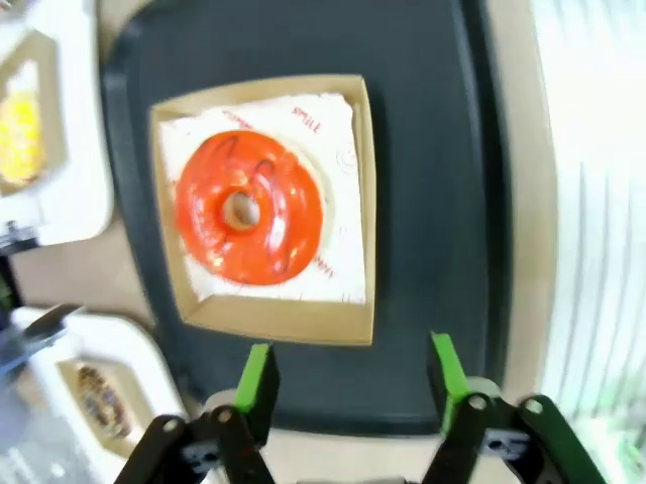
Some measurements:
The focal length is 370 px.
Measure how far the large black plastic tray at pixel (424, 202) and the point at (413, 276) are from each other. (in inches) 1.8 inches
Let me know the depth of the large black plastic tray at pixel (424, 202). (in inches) 8.0 inches
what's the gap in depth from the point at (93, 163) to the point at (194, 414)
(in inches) 2.2 inches
